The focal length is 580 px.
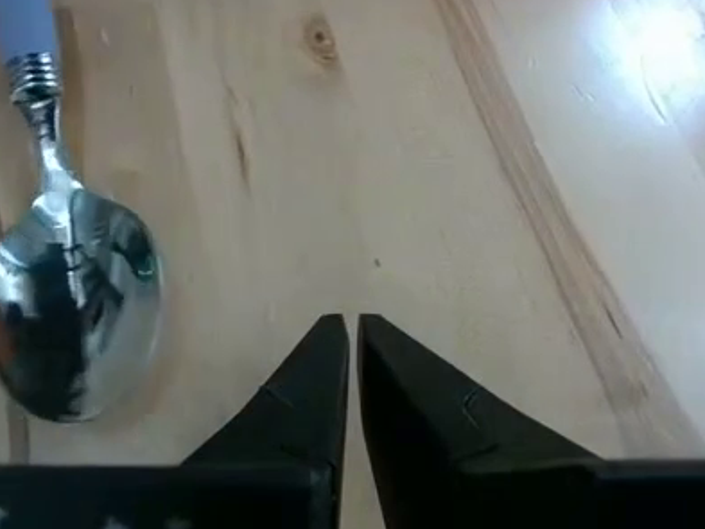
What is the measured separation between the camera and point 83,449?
108 millimetres

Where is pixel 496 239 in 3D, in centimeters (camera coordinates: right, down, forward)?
(3.4, -0.6, 14.2)

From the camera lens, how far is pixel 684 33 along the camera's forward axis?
7.07 inches

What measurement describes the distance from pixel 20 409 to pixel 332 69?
10.7 cm

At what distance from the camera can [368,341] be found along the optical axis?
0.096m

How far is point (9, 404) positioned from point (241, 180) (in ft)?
0.219

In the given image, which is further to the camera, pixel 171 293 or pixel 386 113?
pixel 386 113

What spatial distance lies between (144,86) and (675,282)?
138mm

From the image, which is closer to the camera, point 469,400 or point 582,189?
point 469,400

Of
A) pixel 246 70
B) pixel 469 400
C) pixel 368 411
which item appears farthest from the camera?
pixel 246 70

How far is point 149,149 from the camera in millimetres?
131

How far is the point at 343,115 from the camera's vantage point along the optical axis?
0.476 ft

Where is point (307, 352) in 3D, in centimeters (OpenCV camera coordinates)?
(-0.7, 1.3, 8.7)

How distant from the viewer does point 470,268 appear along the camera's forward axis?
0.138 m

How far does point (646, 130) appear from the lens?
16.3 cm

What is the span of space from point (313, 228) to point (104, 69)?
0.065 meters

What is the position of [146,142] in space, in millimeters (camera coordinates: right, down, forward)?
(-48, -28, 132)

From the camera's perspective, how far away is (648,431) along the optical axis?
0.133 m

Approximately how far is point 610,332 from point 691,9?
0.113 metres

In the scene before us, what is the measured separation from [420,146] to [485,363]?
5.5cm

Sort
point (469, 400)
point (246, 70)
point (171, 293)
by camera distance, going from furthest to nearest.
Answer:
point (246, 70) > point (171, 293) > point (469, 400)

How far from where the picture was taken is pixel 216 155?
13.4 centimetres

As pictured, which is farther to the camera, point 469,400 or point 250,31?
point 250,31
